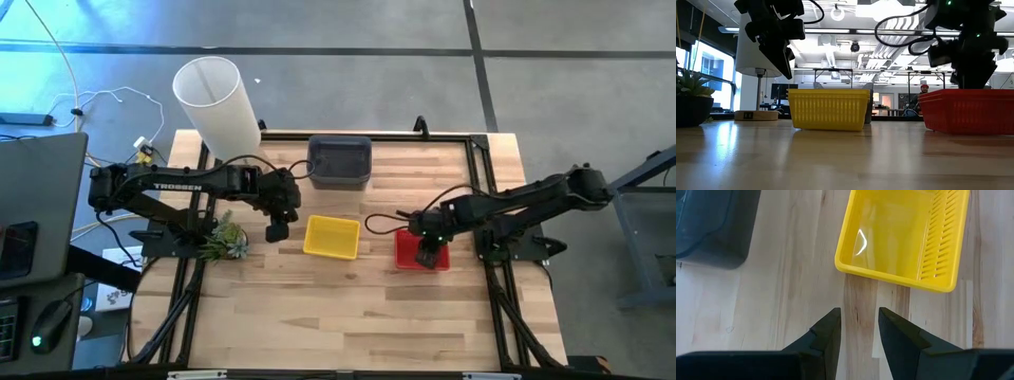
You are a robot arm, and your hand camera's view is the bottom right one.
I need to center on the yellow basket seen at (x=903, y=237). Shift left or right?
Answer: The answer is right.
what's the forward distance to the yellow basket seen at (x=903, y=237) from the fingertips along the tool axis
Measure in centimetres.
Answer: Approximately 14 centimetres.
